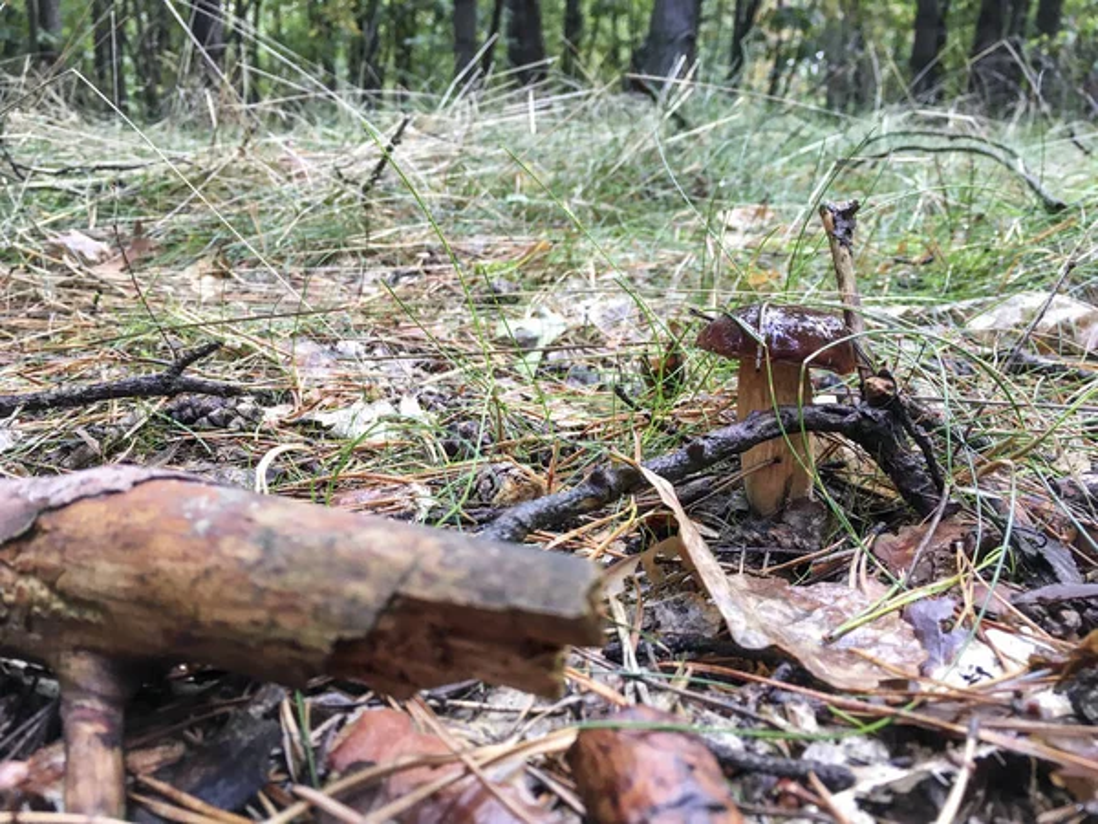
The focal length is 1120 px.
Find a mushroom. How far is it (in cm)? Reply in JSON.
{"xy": [778, 387], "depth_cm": 42.6}
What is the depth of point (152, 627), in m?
0.28
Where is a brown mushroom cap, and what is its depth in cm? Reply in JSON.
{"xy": [782, 336], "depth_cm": 40.1}
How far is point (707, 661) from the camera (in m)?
0.34
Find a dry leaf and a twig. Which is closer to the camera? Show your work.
Dry leaf: at (800, 618), depth ≈ 35.7 cm
Twig: at (727, 445), depth ≈ 39.7 cm
Compare the depths: 35.7 < 39.7
Answer: dry leaf
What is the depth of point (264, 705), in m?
0.31
